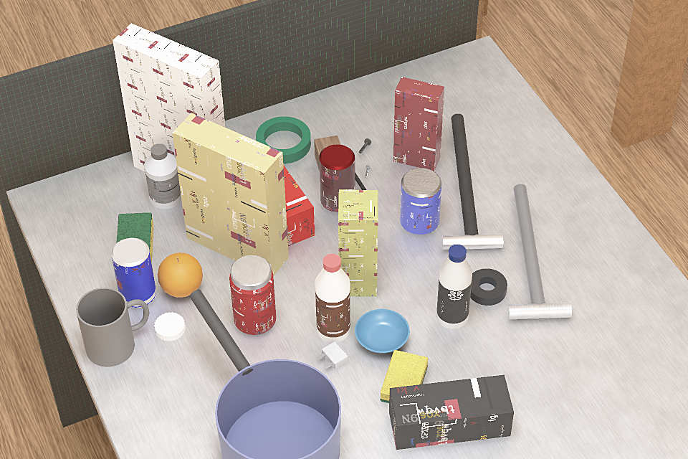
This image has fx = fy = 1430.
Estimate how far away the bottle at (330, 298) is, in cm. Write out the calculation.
Real size: about 5.8 cm
Edges: (315, 298), (350, 298)
Size in the image = 350 - 315 = 35 px
Distance = focal length * real size / size in the image = 1430 * 5.8 / 35 = 237.0 cm
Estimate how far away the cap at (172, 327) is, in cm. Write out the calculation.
Real size: about 5.4 cm
Edges: (154, 327), (185, 327)
Size in the image = 185 - 154 = 31 px
Distance = focal length * real size / size in the image = 1430 * 5.4 / 31 = 249.1 cm
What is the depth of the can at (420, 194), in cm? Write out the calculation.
Real size: about 12.4 cm
Edges: (419, 234), (421, 168)
Size in the image = sqrt((421 - 419)^2 + (234 - 168)^2) = 66 px
Distance = focal length * real size / size in the image = 1430 * 12.4 / 66 = 268.7 cm
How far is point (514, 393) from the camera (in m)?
2.42
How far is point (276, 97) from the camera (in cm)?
298.6
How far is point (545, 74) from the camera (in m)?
4.28
